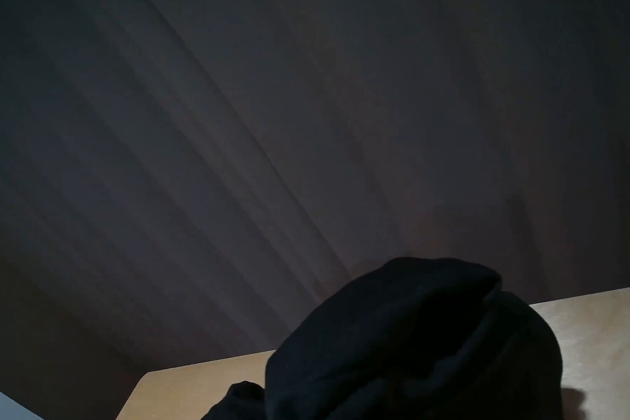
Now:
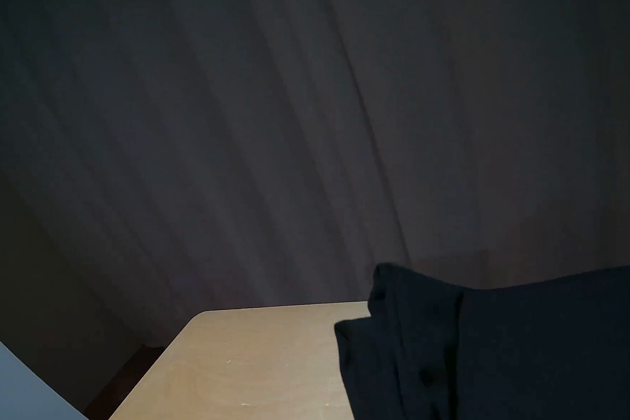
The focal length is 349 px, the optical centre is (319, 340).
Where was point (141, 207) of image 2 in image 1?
[118, 267]
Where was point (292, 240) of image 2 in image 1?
[247, 273]
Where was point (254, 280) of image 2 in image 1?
[227, 311]
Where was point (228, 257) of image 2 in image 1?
[201, 296]
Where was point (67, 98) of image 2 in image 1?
[31, 188]
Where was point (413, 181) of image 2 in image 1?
[326, 207]
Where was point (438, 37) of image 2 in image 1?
[305, 80]
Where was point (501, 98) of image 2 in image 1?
[376, 118]
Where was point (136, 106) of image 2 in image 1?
[88, 187]
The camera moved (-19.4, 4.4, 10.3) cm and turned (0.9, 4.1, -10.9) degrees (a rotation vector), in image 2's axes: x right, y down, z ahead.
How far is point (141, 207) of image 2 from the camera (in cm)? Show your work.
Match in image 1: (118, 267)
Lens distortion: too large to triangulate
Estimated depth ≈ 116.0 cm
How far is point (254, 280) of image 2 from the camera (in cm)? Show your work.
Match in image 1: (227, 311)
Lens distortion: small
Corrected for the turn = (227, 311) rotated by (-0.9, -4.1, 10.9) degrees = (207, 296)
Shift in x = 207 - 254 = -47 px
Pixels from centre = 207 - 319 = -112 px
Depth = (focal length × move right - pixels from centre × move ahead) / shift = (349 × (-19.4) - (-112) × 10.3) / (-47) = (-6770.6 - (-1153.6)) / (-47) = -5617 / (-47) = 119.5 cm
